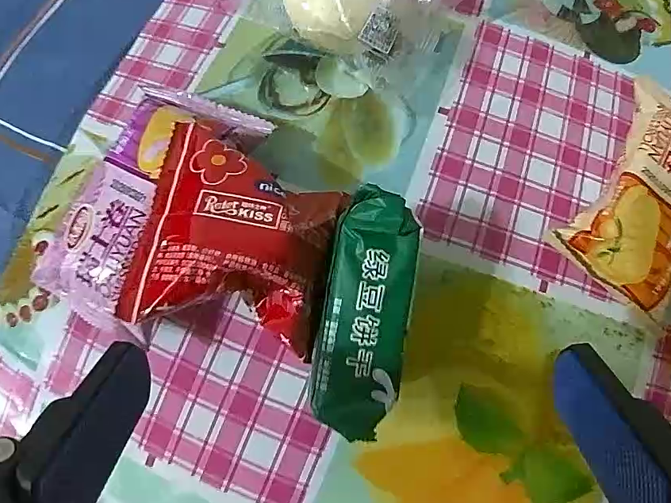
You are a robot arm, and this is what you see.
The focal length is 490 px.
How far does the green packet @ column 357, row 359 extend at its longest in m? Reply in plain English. Around 0.078 m long.
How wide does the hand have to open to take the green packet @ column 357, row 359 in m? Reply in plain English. Roughly 0.026 m.
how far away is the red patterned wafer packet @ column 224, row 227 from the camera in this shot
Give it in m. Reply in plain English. That's 0.150 m.
